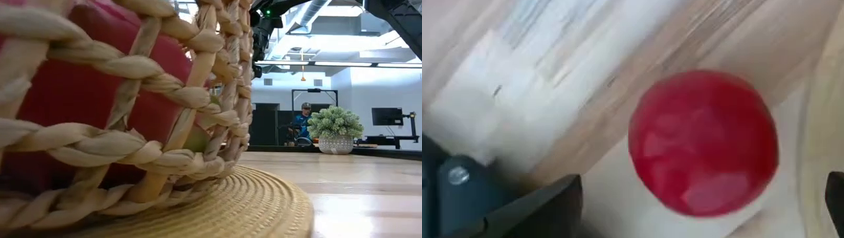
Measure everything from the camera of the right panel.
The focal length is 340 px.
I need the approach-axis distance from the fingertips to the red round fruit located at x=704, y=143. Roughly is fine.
3cm
